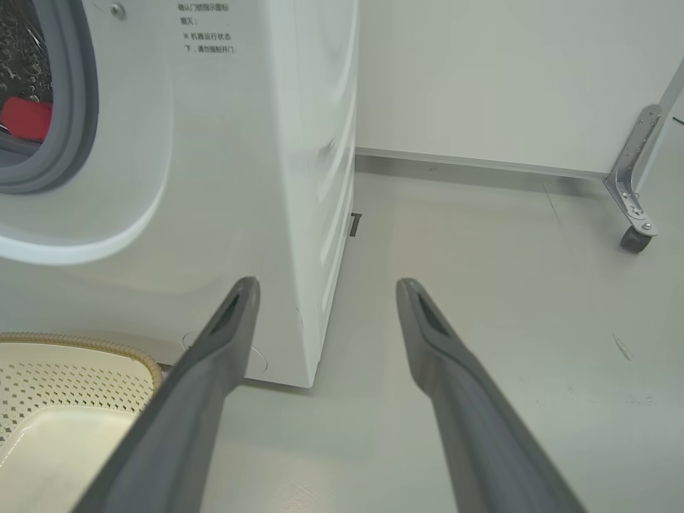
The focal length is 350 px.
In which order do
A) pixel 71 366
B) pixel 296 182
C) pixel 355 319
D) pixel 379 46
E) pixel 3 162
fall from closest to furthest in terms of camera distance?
pixel 296 182 → pixel 3 162 → pixel 71 366 → pixel 355 319 → pixel 379 46

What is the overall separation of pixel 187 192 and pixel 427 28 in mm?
595

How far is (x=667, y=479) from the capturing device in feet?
1.32

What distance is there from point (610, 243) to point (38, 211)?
91.3 centimetres

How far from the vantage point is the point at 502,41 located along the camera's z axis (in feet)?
2.07

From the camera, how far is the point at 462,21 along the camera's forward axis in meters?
0.62

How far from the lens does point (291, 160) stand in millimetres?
232

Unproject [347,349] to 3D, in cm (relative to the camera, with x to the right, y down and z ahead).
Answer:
(0.7, 13.6, 51.4)

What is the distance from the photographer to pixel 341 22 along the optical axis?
0.34m

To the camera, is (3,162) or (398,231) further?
(398,231)

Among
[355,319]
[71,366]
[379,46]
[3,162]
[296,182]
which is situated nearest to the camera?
[296,182]

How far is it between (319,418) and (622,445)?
0.37 metres

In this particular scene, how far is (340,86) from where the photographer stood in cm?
38.3

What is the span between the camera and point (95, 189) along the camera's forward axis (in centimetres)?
27.8

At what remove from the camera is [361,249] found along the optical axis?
679 mm

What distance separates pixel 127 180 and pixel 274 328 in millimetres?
191

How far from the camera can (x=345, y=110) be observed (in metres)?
0.44

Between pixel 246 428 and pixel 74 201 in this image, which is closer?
pixel 74 201

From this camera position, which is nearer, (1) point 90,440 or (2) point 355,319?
(1) point 90,440

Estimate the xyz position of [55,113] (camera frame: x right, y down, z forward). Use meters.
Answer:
(-0.205, -0.103, 0.228)

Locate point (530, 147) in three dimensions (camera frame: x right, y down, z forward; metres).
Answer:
(0.393, -0.229, 0.757)

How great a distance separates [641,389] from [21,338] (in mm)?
775

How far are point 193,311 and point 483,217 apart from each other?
0.63m
